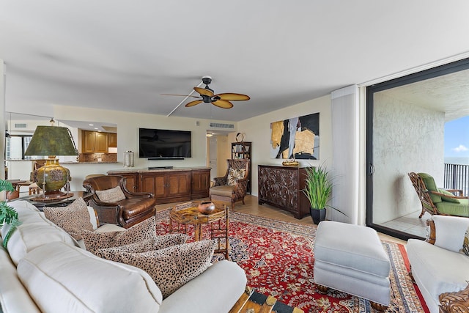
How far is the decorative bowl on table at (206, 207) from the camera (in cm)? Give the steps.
Edges: (198, 208), (215, 208)
True size ≈ 19.6 cm
Size in pixels = 215 - 198 = 17 px
Focal length ≈ 200 px
Distance from the camera = focal length * true size / size in pixels = 200 * 19.6 / 17 = 230.6 cm
